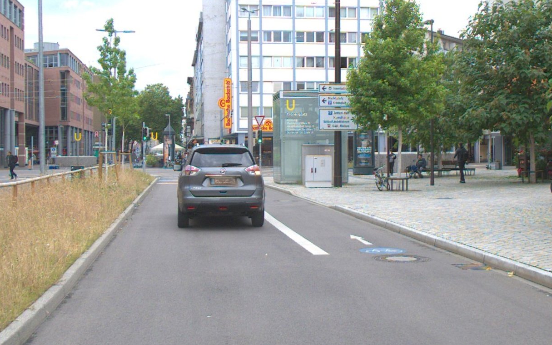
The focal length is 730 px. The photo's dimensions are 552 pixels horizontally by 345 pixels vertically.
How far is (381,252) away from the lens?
461 inches

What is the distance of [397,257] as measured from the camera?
440 inches

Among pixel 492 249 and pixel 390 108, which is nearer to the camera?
pixel 492 249

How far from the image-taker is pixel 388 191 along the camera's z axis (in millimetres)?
29630

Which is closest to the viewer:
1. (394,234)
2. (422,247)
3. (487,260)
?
(487,260)

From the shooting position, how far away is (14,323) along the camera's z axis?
621 centimetres

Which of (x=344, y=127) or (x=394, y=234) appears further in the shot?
(x=344, y=127)

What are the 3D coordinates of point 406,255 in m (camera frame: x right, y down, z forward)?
(2.03, 1.22, 11.42)

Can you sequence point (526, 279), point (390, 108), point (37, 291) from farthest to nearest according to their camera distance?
point (390, 108) > point (526, 279) > point (37, 291)

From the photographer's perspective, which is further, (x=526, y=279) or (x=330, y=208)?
(x=330, y=208)

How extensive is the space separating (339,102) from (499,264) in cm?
2328

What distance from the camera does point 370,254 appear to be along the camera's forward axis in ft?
37.6

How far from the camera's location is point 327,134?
36.3 meters

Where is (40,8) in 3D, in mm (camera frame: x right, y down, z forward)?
(-7043, -4671, 21836)

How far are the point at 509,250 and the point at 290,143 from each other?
998 inches

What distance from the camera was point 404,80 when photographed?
92.0 ft

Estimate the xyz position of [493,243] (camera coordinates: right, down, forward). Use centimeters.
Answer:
(347, 108, 1175)

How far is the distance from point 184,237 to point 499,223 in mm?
6490

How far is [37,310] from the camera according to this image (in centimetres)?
676

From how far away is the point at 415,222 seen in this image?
1559 centimetres

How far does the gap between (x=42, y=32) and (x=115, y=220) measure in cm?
879

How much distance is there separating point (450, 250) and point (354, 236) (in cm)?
255

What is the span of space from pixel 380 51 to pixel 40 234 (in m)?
20.7
